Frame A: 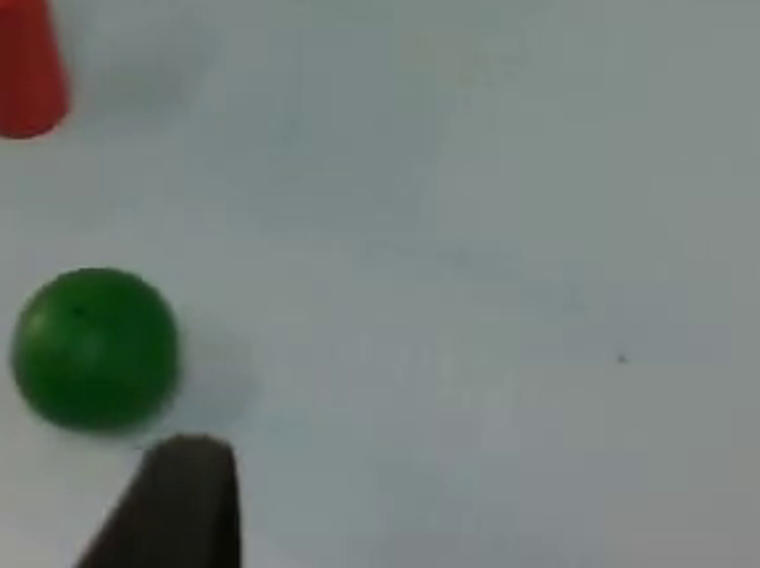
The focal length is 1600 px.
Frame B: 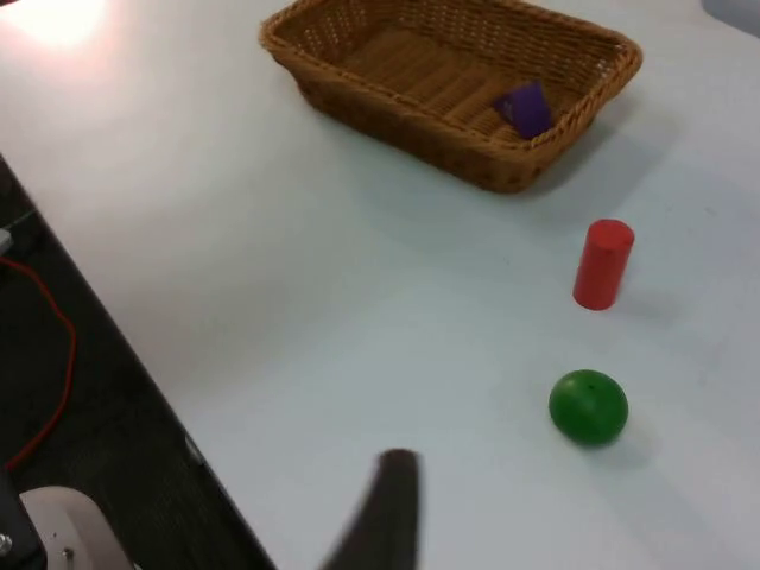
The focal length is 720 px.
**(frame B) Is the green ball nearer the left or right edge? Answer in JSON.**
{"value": "right"}

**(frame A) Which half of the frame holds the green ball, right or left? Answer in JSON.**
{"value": "left"}

